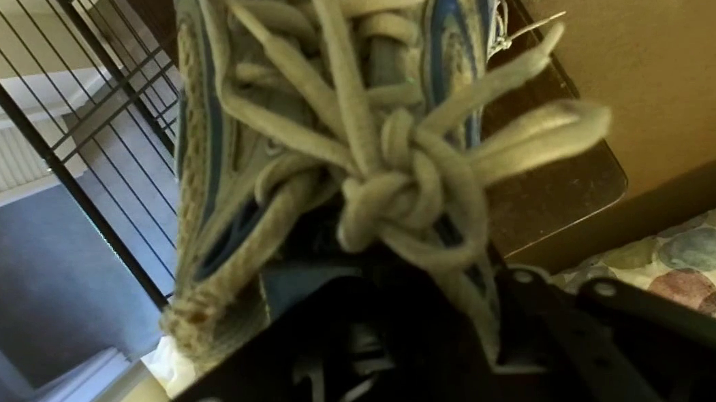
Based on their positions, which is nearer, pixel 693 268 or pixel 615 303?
pixel 615 303

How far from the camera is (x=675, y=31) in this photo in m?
1.272

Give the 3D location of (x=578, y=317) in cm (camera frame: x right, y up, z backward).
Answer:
(4.6, -2.4, -10.3)

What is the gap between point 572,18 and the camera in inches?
52.44

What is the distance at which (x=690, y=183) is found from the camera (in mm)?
1401

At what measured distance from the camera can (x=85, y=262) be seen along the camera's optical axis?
2.199m

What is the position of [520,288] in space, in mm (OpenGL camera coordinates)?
(40, -22, -124)

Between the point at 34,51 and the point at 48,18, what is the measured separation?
15.4 centimetres

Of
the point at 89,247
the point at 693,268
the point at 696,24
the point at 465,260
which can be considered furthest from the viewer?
the point at 89,247

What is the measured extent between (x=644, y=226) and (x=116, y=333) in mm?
2188

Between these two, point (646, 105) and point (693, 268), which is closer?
point (693, 268)

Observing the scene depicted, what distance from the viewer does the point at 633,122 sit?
1.390m

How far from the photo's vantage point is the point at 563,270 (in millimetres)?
1477

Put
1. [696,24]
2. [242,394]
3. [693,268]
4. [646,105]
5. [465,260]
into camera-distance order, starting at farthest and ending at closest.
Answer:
[646,105] > [696,24] > [693,268] > [465,260] > [242,394]

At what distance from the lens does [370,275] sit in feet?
0.403

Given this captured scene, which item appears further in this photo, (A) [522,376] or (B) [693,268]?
(B) [693,268]

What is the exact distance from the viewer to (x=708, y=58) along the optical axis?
127.1 centimetres

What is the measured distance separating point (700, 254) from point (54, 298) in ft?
8.291

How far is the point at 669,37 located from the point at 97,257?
87.36 inches

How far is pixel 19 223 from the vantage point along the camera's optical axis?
224.0 centimetres

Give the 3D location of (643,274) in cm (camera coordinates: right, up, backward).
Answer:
(66.3, -17.1, -115.3)

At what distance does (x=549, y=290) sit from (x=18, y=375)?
3168 mm

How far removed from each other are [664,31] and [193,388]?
4.992 ft
